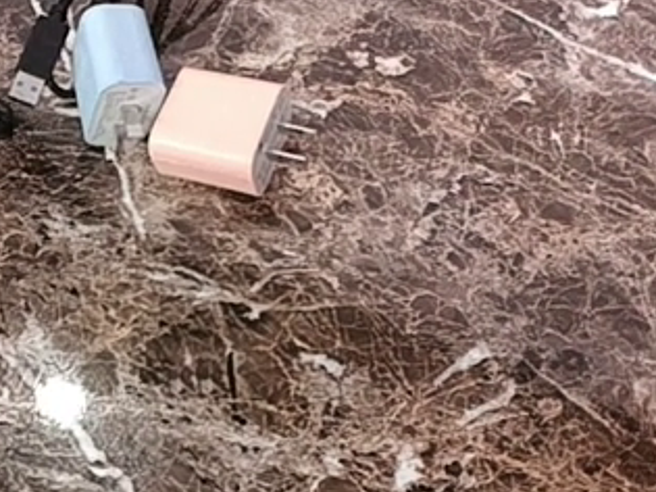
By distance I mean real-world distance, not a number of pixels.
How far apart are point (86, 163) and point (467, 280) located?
161 mm

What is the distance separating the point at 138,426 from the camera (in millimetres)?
238

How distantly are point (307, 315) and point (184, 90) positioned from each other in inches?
3.81

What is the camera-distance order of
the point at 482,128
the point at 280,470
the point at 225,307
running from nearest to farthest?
the point at 280,470, the point at 225,307, the point at 482,128

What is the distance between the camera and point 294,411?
0.779 feet

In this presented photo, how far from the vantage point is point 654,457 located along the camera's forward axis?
0.223 metres

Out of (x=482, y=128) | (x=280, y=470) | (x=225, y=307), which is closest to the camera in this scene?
(x=280, y=470)

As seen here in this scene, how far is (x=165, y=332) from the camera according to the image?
0.828ft

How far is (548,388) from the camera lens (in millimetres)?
236

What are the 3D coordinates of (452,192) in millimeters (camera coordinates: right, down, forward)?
(48, -20, 270)

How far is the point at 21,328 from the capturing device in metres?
0.256

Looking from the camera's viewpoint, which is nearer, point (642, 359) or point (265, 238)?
point (642, 359)

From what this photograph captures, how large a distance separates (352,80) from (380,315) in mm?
104

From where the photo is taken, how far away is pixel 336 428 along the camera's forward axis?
0.769 ft

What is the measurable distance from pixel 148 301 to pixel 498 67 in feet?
0.570

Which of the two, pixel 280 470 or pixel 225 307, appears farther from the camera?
pixel 225 307

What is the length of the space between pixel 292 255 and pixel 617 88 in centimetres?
15.8

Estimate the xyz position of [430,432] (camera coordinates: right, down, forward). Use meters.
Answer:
(0.035, 0.061, 0.232)

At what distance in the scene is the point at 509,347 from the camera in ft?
0.796

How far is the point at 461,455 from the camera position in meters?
0.228

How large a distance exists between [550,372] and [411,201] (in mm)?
81

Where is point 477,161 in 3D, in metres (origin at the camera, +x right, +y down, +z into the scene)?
(0.059, -0.033, 0.275)
